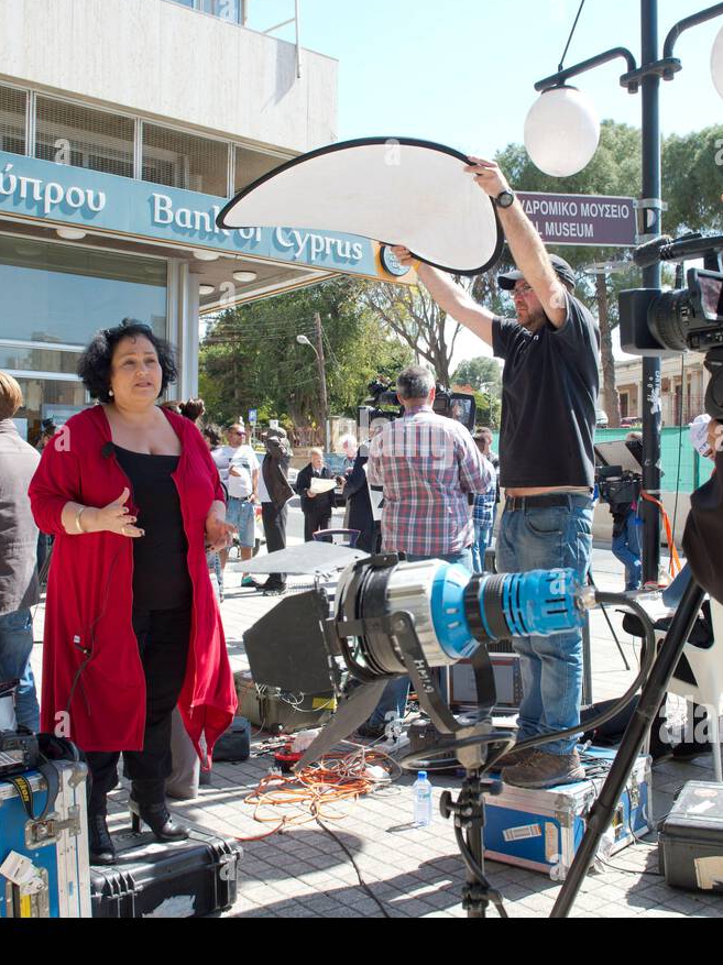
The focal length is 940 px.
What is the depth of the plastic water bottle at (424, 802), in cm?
402.7
